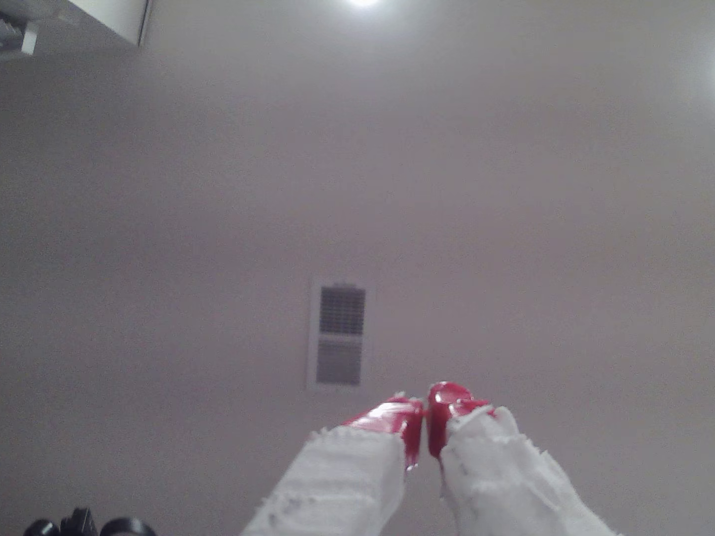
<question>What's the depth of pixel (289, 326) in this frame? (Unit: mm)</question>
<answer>1231</answer>
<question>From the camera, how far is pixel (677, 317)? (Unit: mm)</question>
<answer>1184</answer>
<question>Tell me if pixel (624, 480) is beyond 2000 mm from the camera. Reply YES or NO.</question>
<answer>NO</answer>
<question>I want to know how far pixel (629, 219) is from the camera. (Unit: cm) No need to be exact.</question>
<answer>118</answer>
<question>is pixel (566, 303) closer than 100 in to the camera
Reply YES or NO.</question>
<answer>YES</answer>
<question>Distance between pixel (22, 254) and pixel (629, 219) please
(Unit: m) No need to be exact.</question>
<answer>1.37</answer>
